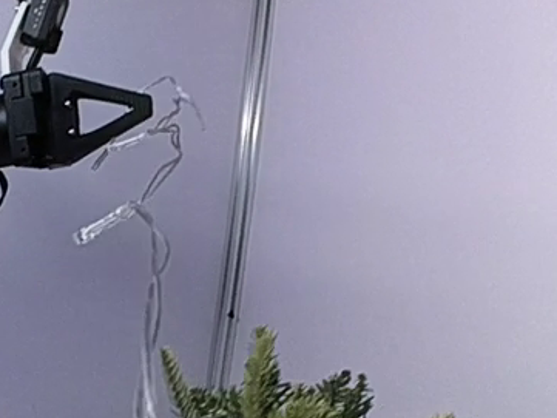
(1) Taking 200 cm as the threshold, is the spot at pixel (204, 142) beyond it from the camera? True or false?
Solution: false
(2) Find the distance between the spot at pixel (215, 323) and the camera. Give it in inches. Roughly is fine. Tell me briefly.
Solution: The camera sees the spot at pixel (215, 323) at a depth of 38 in.
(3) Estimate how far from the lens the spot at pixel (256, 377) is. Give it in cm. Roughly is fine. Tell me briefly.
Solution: The camera sees the spot at pixel (256, 377) at a depth of 23 cm.
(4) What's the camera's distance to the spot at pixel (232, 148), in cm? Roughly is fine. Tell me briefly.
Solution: The depth of the spot at pixel (232, 148) is 95 cm.
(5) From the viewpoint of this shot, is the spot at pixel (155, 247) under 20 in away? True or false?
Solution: false
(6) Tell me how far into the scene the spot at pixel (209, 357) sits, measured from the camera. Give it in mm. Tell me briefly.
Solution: The spot at pixel (209, 357) sits 961 mm from the camera.
